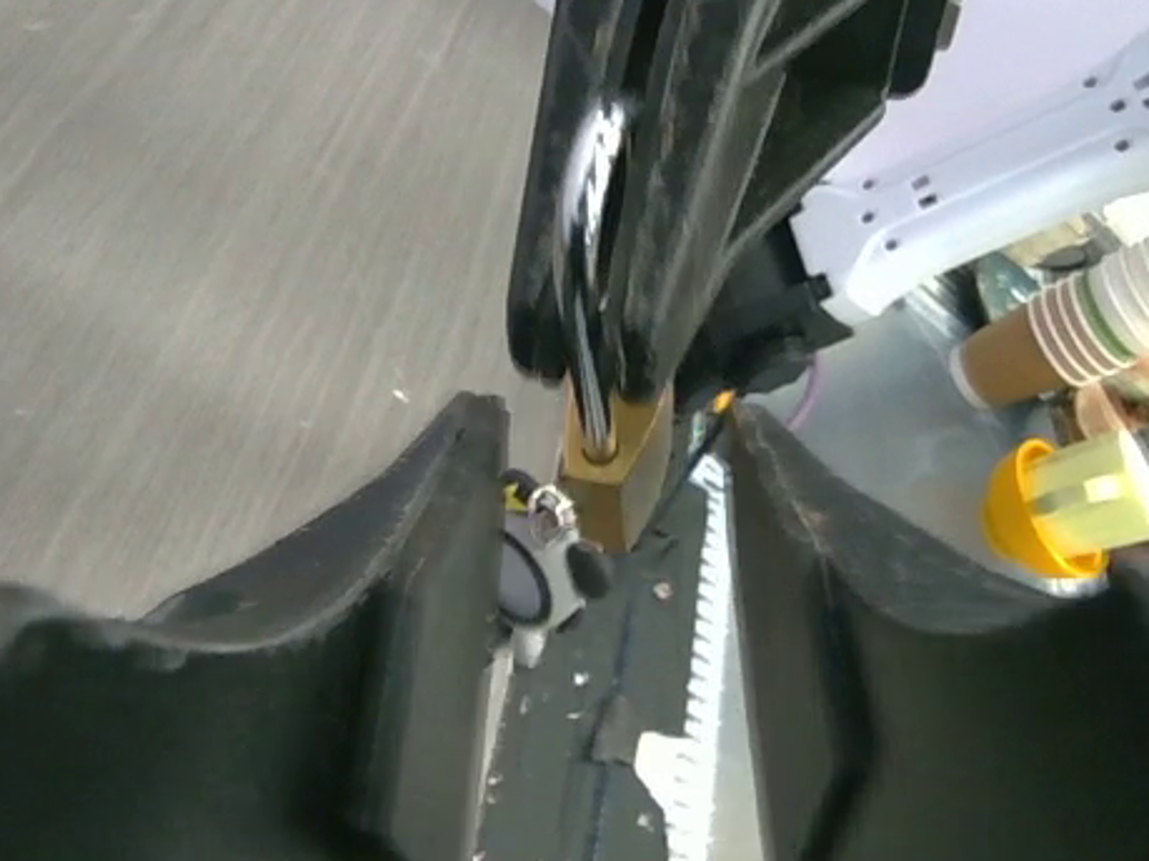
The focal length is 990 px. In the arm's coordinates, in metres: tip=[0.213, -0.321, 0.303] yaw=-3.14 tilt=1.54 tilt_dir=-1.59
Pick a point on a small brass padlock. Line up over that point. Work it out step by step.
Small brass padlock: pixel (617, 489)
Spot straight below the gripper: (84, 758)
Offset right in the image ≈ -0.009 m (as if seen from straight overhead; perspective puts the point's pixel right of the landing spot)
Offset up in the image ≈ -0.021 m (as if seen from straight overhead; perspective puts the point's pixel above the landing spot)
Image right, in the arm's axes = (cos(yaw), sin(yaw)) = (cos(-3.14), sin(-3.14)) = (-1.000, -0.002)
Image up, in the arm's axes = (-sin(yaw), cos(yaw)) = (0.002, -1.000)
Move = offset right × image right + offset up × image up = -0.009 × (-1.000, -0.002) + (-0.021) × (0.002, -1.000) = (0.009, 0.021) m
Goal = tip + move = (0.213, -0.321) + (0.009, 0.021) = (0.222, -0.300) m
Length of the move = √(0.009² + 0.021²) = 0.023 m
Lined up before the move (within 0.02 m)? 0.023 ≥ 0.02, so no
